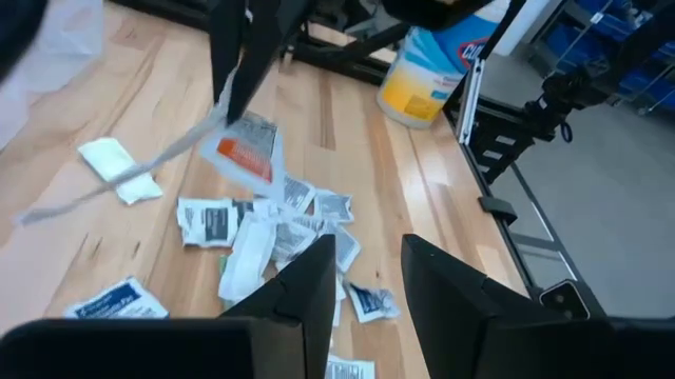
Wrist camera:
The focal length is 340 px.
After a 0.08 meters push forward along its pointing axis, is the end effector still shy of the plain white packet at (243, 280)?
yes
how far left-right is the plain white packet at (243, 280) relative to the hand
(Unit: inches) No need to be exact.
left: 4 inches
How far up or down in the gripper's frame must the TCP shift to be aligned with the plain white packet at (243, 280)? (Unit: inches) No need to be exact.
down: 4 inches
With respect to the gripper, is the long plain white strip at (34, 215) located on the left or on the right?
left
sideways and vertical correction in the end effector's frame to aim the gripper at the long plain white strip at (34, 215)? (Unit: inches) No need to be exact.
left: 10 inches; down: 2 inches
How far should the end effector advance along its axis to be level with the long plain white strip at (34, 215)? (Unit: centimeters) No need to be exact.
14 centimeters
